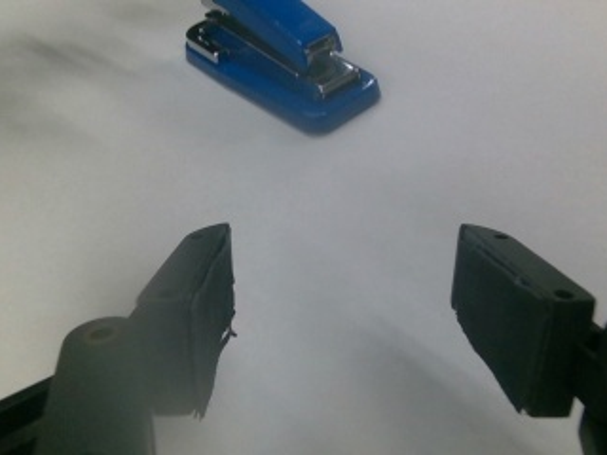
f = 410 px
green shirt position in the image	Can't see any green shirt
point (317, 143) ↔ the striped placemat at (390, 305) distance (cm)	Not in the image
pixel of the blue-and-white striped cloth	Can't see any blue-and-white striped cloth
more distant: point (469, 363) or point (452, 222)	point (452, 222)
